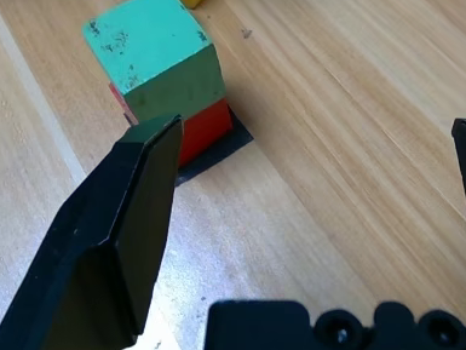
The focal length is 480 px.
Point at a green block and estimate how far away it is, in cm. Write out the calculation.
Position in the image: (154, 50)
Endpoints: (126, 2), (193, 115)
Apparent span = √((193 - 126)² + (115 - 2)²) = 131 px
Physical span ≈ 5.7 cm
Depth = focal length · physical span / apparent span = 480 · 5.7 / 131 = 20.9 cm
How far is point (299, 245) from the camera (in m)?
0.222
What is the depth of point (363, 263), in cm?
21.6
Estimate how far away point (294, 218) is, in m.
0.229
